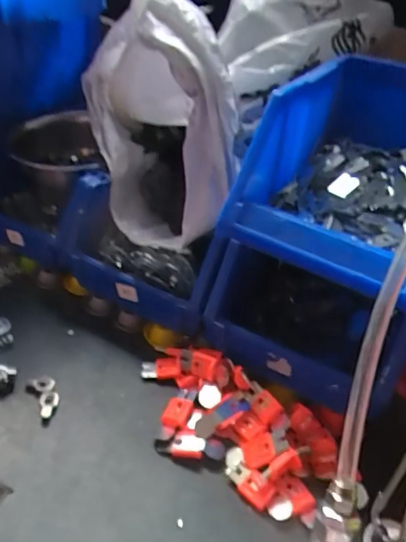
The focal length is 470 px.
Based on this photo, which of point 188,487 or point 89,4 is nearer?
point 188,487

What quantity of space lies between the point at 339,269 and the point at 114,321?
0.957 feet

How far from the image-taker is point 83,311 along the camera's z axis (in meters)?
0.591

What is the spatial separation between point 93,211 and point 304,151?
259 mm

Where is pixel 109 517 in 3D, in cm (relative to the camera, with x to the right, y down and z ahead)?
(-7.7, 20.4, 39.0)

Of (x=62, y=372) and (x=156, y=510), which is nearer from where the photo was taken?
(x=156, y=510)

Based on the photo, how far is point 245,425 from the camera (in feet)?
1.512

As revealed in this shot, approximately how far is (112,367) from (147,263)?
0.123m

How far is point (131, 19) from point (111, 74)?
0.095 metres

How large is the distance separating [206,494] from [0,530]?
0.168 m

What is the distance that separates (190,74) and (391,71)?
27.0 centimetres

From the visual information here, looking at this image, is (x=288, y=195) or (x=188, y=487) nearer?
(x=188, y=487)

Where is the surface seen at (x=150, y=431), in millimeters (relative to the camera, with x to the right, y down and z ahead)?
(-52, 158, 465)

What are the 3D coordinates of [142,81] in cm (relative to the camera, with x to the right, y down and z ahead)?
(-7.5, -23.4, 58.7)

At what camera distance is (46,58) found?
28.81 inches

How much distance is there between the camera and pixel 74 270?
1.923 ft

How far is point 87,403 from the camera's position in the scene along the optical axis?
0.480m

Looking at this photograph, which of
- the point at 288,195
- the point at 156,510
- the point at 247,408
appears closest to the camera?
the point at 156,510

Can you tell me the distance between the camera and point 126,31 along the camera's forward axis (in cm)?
59.2

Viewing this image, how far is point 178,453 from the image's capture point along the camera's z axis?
436 mm

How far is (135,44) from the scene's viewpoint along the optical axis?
0.563 meters

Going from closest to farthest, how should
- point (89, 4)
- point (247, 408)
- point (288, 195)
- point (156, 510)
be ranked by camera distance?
point (156, 510) → point (247, 408) → point (288, 195) → point (89, 4)

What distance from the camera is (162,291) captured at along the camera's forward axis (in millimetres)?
519
